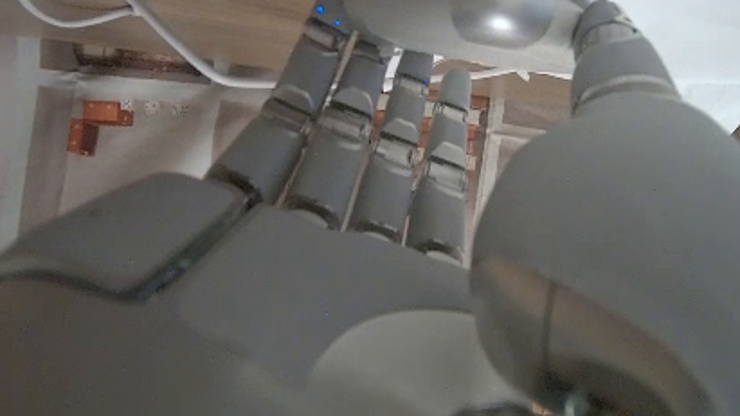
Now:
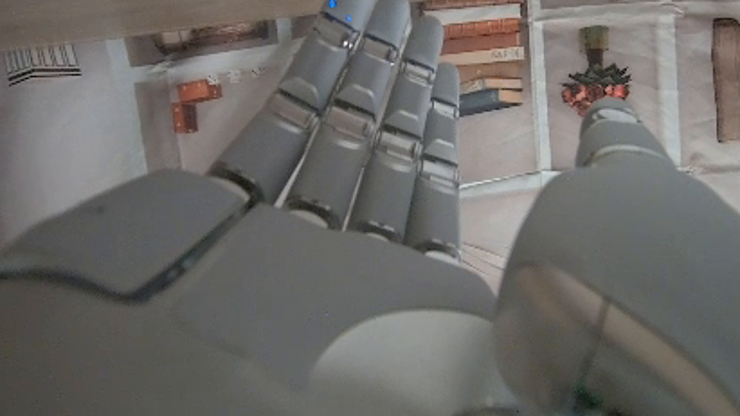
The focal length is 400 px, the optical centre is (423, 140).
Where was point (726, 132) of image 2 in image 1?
hidden
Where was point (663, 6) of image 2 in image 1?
hidden
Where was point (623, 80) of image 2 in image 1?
hidden
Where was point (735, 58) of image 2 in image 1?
hidden
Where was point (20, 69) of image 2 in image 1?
out of view
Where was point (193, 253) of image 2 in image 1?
on the gripper
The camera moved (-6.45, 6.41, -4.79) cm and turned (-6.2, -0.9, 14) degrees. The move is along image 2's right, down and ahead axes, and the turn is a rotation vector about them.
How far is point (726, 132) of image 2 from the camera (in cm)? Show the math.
Same point in image 1: hidden, so can't triangulate
Estimated depth ≈ 56.3 cm
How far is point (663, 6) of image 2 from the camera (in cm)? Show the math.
Same point in image 1: hidden, so can't triangulate
Estimated depth ≈ 54.2 cm
